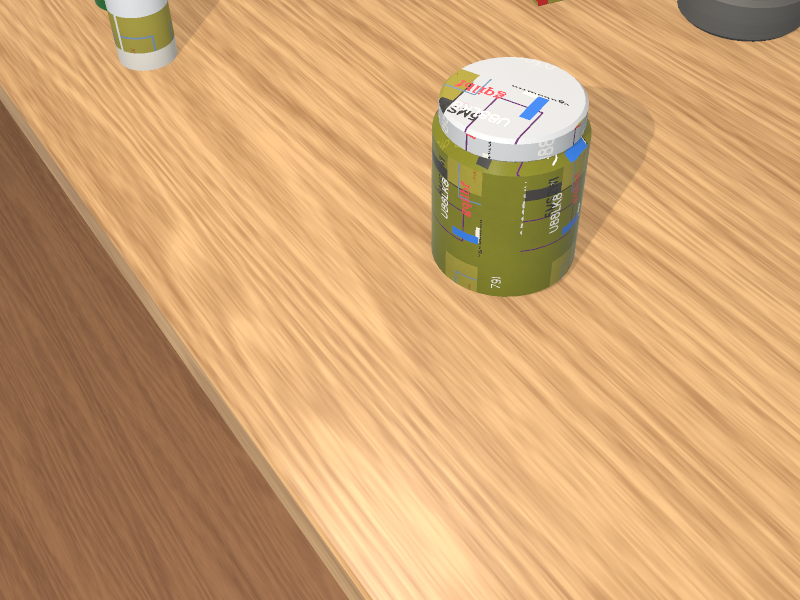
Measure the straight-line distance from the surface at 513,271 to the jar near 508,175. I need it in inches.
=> 2.7 inches.
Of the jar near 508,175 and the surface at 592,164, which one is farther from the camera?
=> The surface at 592,164.
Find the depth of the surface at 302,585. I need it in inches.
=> 50.3 inches.
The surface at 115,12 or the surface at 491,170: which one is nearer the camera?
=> The surface at 491,170.
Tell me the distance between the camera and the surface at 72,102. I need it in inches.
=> 29.6 inches.
